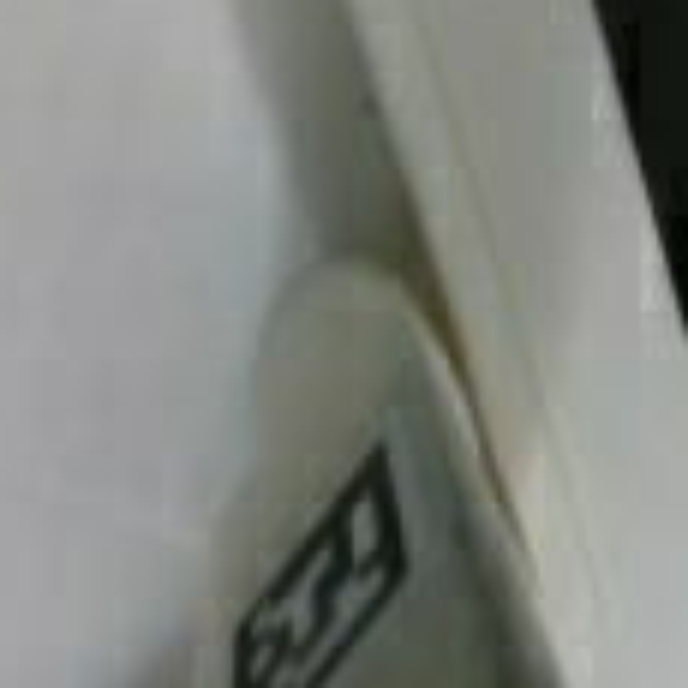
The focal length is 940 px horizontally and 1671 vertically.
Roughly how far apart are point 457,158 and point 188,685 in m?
0.071

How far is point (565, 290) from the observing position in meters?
0.132

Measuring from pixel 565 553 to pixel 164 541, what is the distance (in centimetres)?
6.6

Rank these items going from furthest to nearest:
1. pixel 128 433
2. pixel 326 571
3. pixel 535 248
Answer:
pixel 128 433, pixel 535 248, pixel 326 571

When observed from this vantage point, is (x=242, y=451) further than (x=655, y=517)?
Yes

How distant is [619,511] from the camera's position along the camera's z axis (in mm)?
137

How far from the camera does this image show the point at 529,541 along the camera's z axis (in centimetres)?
13.6

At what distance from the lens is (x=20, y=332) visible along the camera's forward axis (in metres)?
0.151

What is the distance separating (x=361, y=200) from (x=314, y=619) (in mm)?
68

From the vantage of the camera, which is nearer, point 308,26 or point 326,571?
point 326,571

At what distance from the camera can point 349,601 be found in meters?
0.089

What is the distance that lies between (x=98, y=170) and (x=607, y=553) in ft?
0.277

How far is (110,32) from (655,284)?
0.277 feet

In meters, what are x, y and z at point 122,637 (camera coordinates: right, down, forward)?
(-0.037, 0.028, 0.159)

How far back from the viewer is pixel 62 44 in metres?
0.147

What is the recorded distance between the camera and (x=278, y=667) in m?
0.093

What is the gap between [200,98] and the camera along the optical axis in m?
0.150

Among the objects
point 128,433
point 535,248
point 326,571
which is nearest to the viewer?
point 326,571

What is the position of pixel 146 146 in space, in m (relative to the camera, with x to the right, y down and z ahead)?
(-0.031, -0.018, 0.150)

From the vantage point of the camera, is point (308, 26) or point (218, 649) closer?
point (218, 649)

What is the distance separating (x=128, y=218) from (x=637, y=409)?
80 mm

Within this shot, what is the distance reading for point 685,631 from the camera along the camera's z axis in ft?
0.459

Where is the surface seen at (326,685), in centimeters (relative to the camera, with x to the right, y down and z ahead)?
(-0.2, 1.7, 8.4)
